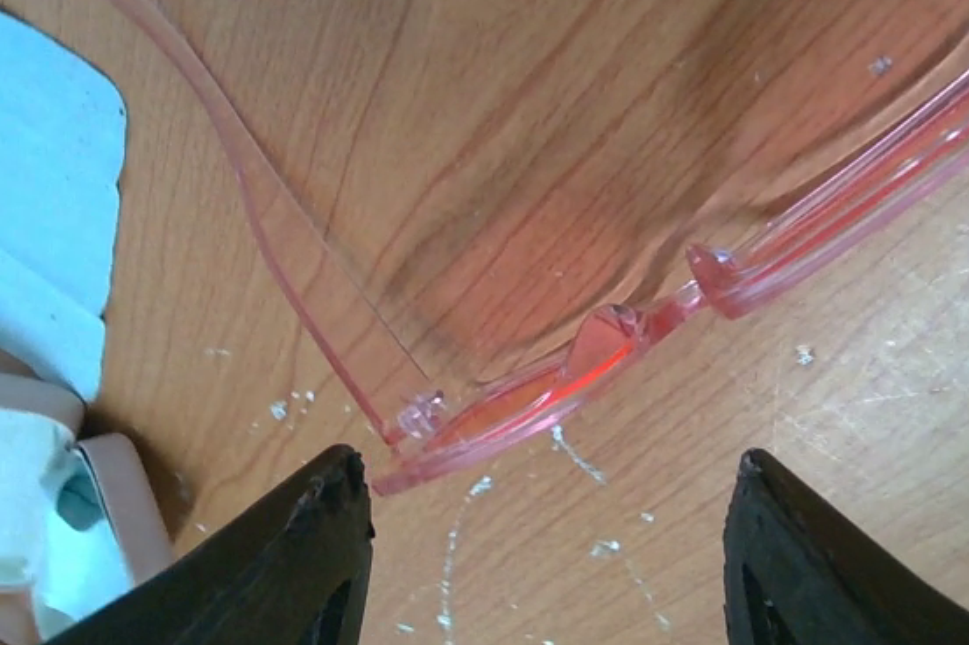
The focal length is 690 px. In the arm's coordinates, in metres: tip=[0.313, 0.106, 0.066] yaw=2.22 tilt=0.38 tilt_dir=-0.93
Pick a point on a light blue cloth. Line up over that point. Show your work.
Light blue cloth: pixel (51, 113)
Spot straight below the gripper: (652, 277)
Error right in the picture ≈ -0.167 m
Error up in the picture ≈ 0.021 m
Picture right, in the arm's axes = (cos(yaw), sin(yaw)) = (cos(2.22), sin(2.22)) = (-0.605, 0.797)
Picture up, in the arm's axes = (-sin(yaw), cos(yaw)) = (-0.797, -0.605)
Move = error right * picture right + error up * picture up = -0.167 * (-0.605, 0.797) + 0.021 * (-0.797, -0.605) = (0.084, -0.146) m
Target = tip + move = (0.313, 0.106) + (0.084, -0.146) = (0.397, -0.040) m
Length of the move = sqrt(0.084^2 + (-0.146)^2) = 0.168 m
Lined up to begin with (within 0.02 m)? 0.168 >= 0.02, so no
